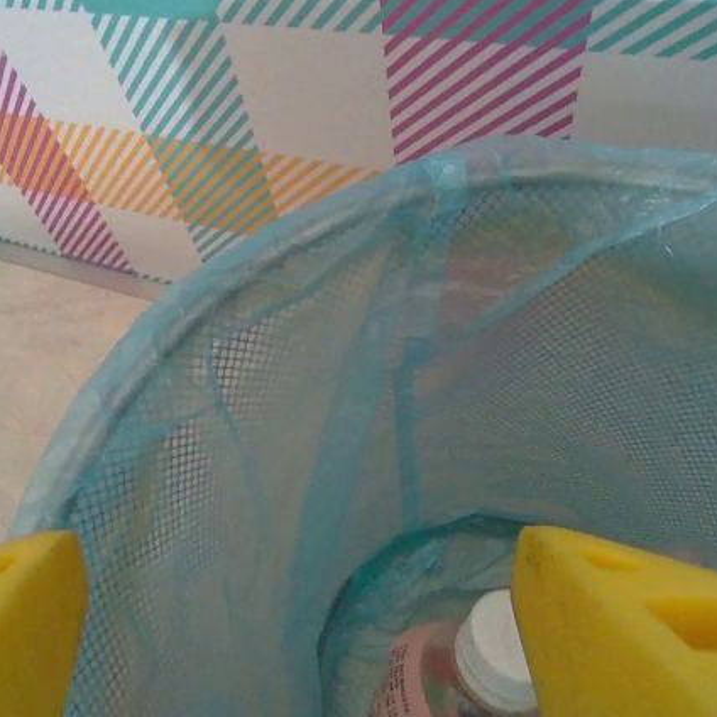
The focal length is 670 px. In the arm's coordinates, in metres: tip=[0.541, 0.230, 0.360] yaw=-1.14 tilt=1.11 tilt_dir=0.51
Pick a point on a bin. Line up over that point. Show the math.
Bin: at (244, 264)
Spot straight below the gripper: below the picture
Offset right in the picture ≈ -0.023 m
Offset up in the picture ≈ 0.102 m
Picture right, in the arm's axes = (cos(yaw), sin(yaw)) = (cos(-1.14), sin(-1.14)) = (0.418, -0.909)
Picture up, in the arm's axes = (-sin(yaw), cos(yaw)) = (0.909, 0.418)
Move = offset right × picture right + offset up × picture up = -0.023 × (0.418, -0.909) + 0.102 × (0.909, 0.418) = (0.083, 0.064) m
New position = tip + move = (0.541, 0.230) + (0.083, 0.064) = (0.624, 0.294) m
Length of the move = √(0.083² + 0.064²) = 0.105 m
Lined up already (within 0.02 m)? 0.105 ≥ 0.02, so no
